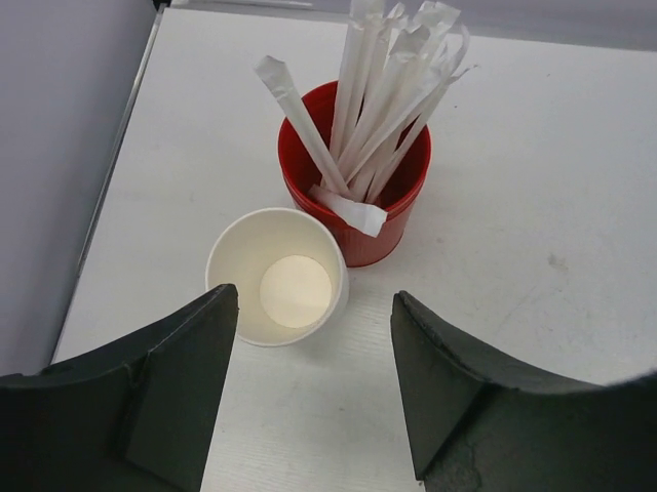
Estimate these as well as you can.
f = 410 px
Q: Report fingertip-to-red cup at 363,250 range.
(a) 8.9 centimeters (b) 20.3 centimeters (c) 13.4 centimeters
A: b
